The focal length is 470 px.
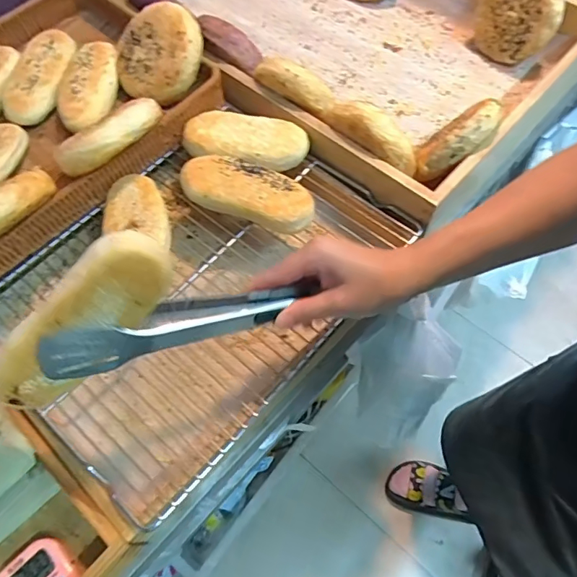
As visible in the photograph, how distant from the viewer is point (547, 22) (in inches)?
23.97

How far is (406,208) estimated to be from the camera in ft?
1.69

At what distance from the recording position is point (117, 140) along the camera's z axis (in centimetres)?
46.9

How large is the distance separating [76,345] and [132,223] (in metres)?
0.20

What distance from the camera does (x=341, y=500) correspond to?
1166mm

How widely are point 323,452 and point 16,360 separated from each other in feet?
3.22

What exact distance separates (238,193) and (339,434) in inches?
33.39

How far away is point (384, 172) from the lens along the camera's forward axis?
0.51 meters

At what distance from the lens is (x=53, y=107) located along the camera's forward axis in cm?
57.4

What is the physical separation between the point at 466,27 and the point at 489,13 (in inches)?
1.52

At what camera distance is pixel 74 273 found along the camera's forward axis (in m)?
0.31

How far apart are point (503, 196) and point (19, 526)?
1.692 feet

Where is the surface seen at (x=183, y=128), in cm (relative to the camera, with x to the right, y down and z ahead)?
(-12.6, -19.1, 56.4)

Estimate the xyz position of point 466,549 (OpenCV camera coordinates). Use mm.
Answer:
(408, 599, 1092)

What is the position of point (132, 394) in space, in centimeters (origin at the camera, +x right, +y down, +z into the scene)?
(-15.6, 10.6, 47.3)

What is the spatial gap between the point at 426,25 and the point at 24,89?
0.57 metres

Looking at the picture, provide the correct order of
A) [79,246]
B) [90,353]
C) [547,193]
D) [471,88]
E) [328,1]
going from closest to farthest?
[90,353] → [547,193] → [79,246] → [471,88] → [328,1]

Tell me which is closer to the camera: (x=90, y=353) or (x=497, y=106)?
(x=90, y=353)

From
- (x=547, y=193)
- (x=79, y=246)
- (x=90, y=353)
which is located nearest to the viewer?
(x=90, y=353)

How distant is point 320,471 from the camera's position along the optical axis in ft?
3.88

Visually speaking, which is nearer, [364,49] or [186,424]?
[186,424]

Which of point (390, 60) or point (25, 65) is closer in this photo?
point (25, 65)

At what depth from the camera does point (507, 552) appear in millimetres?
776
